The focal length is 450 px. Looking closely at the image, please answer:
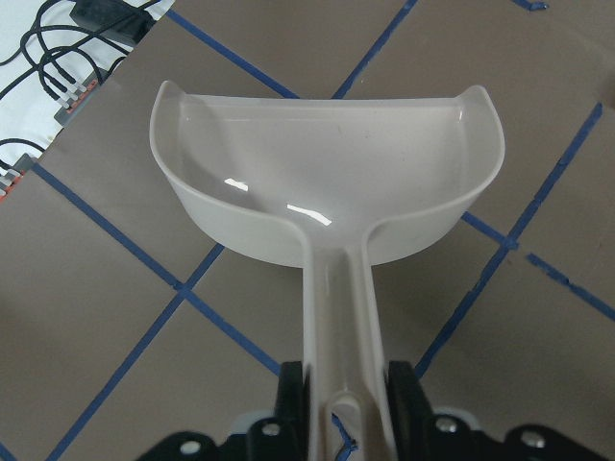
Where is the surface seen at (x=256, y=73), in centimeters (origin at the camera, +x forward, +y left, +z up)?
(51.9, 6.3, 18.5)

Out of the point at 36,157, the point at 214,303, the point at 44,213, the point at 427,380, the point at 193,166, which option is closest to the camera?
the point at 193,166

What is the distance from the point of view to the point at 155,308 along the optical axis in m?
0.472

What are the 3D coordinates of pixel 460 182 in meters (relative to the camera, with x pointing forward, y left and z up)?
(0.275, -0.093, 0.030)

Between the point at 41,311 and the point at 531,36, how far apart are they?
2.039 ft

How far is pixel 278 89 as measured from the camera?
20.16 inches

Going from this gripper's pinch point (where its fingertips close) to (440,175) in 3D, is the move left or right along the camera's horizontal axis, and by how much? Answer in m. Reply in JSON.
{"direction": "right", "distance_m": 0.070}

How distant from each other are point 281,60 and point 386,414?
0.464 metres

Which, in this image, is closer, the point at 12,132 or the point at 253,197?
the point at 253,197

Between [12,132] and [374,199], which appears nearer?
[374,199]

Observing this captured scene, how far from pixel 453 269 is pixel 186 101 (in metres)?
0.304

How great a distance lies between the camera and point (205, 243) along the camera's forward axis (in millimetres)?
483

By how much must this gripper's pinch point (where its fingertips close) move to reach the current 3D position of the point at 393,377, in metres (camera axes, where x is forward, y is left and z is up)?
(-0.017, -0.014, 0.010)

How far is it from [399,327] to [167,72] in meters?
0.394

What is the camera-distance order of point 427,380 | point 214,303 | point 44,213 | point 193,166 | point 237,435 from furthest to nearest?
point 44,213
point 214,303
point 427,380
point 193,166
point 237,435

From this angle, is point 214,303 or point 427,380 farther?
point 214,303

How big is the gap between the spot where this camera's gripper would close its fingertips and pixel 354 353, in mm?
14

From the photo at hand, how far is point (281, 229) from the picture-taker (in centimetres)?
21.1

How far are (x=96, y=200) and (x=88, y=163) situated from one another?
0.150ft

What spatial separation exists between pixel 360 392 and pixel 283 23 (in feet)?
1.598

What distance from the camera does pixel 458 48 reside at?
1.655 feet

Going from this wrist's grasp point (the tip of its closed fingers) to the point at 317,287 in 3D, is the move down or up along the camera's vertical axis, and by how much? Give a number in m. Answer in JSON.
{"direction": "up", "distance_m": 0.035}

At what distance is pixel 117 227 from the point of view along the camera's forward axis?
494 millimetres

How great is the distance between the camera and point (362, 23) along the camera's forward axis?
20.50 inches

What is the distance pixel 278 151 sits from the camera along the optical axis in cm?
29.7

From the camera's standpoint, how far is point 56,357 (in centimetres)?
47.0

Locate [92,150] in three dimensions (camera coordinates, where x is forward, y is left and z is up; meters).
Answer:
(0.515, 0.251, 0.095)
